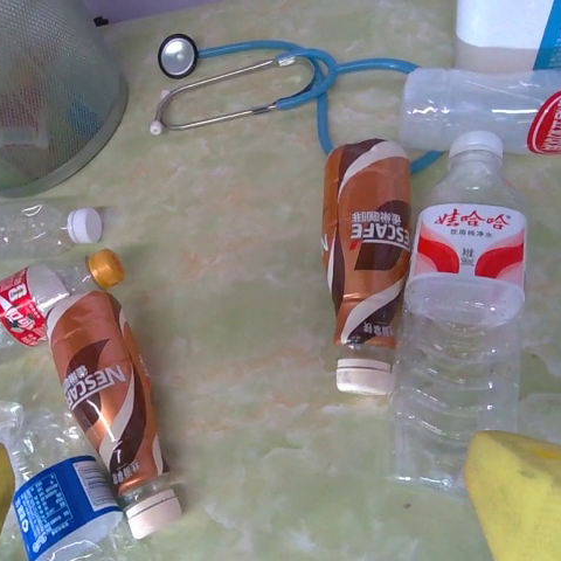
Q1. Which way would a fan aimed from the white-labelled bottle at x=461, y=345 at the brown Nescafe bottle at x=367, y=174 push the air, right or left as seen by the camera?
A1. left

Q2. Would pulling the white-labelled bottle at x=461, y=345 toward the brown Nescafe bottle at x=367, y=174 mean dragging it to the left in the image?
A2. yes

